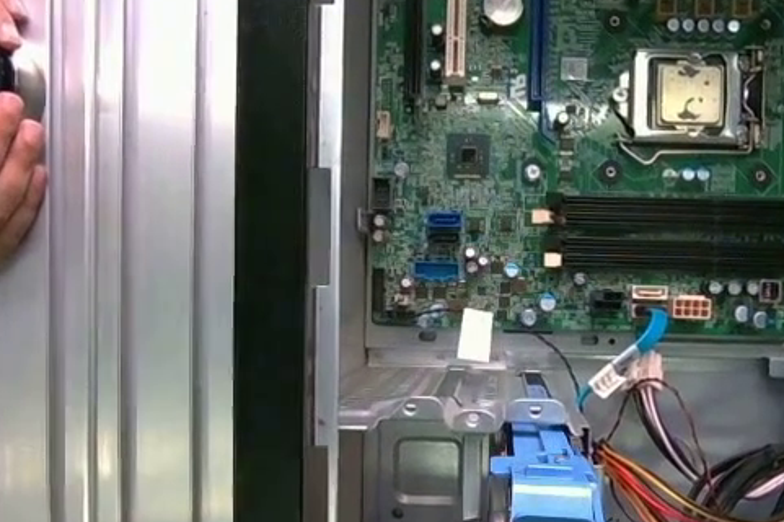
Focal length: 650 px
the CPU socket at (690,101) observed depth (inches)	12.6
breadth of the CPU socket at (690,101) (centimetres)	4.9
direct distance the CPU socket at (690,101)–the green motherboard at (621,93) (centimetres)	3.4
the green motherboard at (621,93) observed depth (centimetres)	32.4
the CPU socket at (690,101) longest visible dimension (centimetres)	7.5
